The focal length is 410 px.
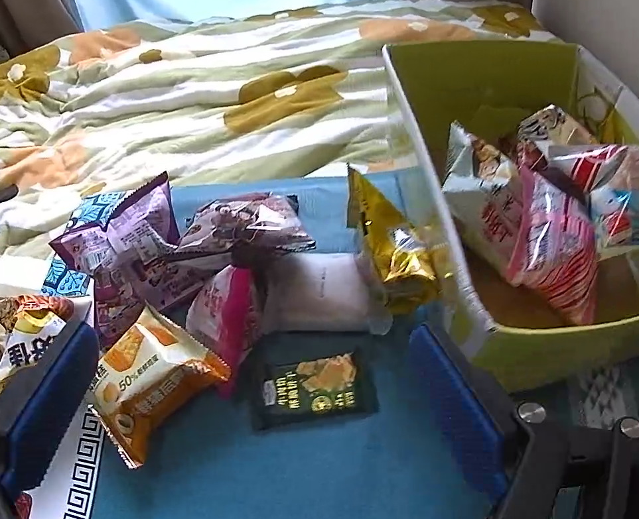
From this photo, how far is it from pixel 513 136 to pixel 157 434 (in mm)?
437

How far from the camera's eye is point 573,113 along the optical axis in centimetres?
38.1

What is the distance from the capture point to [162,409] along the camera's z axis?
26.9cm

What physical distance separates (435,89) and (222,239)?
257 mm

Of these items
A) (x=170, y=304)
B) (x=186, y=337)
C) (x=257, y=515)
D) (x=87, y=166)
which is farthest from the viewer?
(x=87, y=166)

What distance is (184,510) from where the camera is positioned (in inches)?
9.76

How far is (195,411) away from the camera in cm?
29.8

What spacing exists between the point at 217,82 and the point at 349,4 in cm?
55.7

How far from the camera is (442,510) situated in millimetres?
237

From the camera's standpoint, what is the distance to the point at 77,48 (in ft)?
3.15

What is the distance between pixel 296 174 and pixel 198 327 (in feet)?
1.37

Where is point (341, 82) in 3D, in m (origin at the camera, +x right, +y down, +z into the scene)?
(0.055, -0.366, 0.796)

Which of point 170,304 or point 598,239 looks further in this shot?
point 170,304

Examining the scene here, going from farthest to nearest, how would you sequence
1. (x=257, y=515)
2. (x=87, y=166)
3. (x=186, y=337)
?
(x=87, y=166) → (x=186, y=337) → (x=257, y=515)

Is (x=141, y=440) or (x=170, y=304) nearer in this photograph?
(x=141, y=440)

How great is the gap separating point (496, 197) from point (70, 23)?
148.1 cm

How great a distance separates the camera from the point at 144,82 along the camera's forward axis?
0.88 metres

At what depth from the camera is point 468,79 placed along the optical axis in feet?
1.22

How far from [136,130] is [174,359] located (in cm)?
73.4

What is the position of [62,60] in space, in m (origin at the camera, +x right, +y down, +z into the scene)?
(-0.754, -0.590, 0.931)

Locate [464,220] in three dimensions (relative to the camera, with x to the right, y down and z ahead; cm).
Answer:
(10.8, -2.6, 28.7)

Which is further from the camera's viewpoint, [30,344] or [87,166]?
[87,166]

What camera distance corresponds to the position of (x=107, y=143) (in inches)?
31.72
